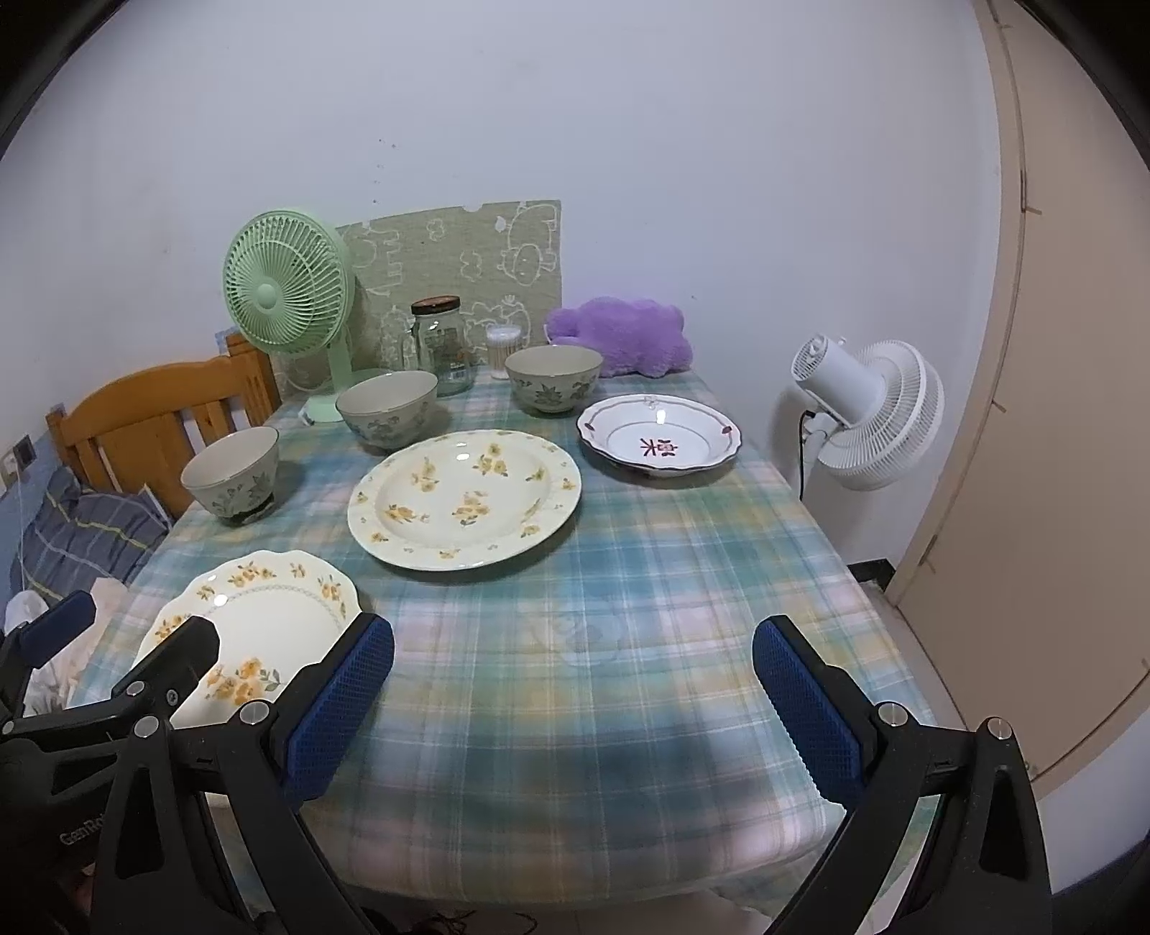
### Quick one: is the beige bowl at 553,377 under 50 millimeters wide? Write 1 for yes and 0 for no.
0

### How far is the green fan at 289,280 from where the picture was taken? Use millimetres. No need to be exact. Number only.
414

